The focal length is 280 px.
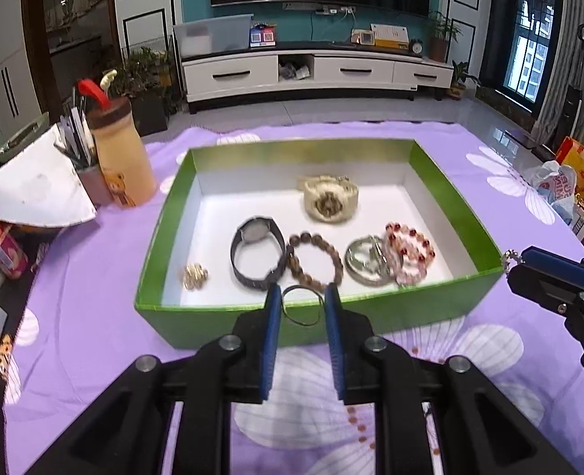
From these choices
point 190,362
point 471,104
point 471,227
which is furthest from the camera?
point 471,104

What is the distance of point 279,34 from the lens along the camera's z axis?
160.1 centimetres

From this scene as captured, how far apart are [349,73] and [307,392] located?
1.93 metres

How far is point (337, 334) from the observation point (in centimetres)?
8.9

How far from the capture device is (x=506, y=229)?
0.977ft

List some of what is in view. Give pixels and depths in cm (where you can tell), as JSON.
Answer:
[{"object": "cream watch", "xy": [331, 198], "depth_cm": 29.1}, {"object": "black watch", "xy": [255, 254], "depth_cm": 28.0}, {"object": "red bead bracelet", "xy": [410, 252]}, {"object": "brown bead bracelet", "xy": [315, 257]}, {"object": "silver bangle", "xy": [365, 261]}, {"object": "green box", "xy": [153, 245], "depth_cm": 19.4}]

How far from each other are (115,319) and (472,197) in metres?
0.48

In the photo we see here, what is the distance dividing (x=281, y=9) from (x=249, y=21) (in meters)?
0.40

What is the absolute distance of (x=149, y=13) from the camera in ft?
4.05

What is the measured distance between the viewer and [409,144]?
309mm

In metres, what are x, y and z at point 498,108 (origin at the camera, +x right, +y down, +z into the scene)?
(2.042, -1.239, 1.942)

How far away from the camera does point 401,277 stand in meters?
0.25

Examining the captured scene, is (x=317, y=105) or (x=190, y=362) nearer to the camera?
(x=190, y=362)

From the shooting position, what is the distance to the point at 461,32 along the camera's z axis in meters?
1.63

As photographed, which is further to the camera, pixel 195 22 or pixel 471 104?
pixel 471 104

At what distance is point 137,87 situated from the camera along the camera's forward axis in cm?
142.9

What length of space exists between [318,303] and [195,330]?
0.293 feet

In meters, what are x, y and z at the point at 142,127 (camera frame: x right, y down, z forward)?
(-0.939, -0.667, 1.442)
